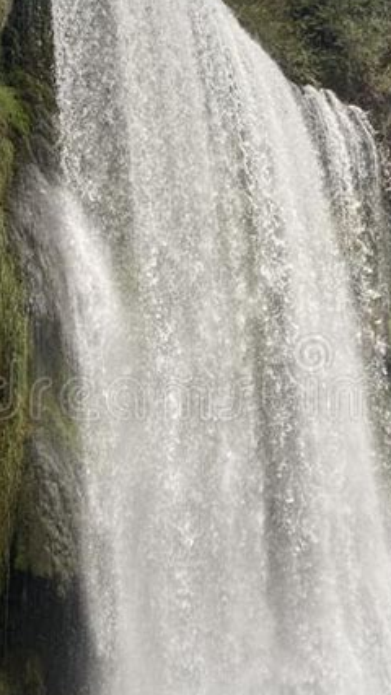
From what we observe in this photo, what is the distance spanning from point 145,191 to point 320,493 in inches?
170

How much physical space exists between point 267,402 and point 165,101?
404cm

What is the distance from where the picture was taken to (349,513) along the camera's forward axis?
13556 millimetres

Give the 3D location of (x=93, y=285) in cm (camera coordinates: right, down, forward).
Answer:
(-107, -65, 1111)

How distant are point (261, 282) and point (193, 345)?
6.15 feet

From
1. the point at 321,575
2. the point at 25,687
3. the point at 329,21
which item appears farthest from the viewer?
the point at 329,21

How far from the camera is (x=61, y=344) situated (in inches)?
410

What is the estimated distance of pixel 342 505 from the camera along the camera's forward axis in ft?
44.1

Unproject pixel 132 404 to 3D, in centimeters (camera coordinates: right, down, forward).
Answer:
(-65, 60, 1090)

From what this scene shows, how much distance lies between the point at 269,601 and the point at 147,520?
6.40 ft

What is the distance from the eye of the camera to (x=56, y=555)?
9222mm

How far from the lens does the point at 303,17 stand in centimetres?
1979

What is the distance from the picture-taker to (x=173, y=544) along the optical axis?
34.7ft

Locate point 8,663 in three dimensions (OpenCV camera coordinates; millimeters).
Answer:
(-1673, 2837, 9344)

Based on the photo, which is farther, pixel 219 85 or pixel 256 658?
pixel 219 85

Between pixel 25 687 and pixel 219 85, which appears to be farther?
pixel 219 85

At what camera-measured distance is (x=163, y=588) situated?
33.7 feet

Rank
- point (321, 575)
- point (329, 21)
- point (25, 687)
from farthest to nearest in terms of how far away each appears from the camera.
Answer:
point (329, 21) → point (321, 575) → point (25, 687)

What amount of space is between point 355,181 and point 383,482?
5.10 m

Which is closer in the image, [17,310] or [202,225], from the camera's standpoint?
[17,310]

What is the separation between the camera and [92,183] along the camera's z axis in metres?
12.0

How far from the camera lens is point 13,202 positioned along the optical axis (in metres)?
10.9

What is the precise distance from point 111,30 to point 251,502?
6.07 metres
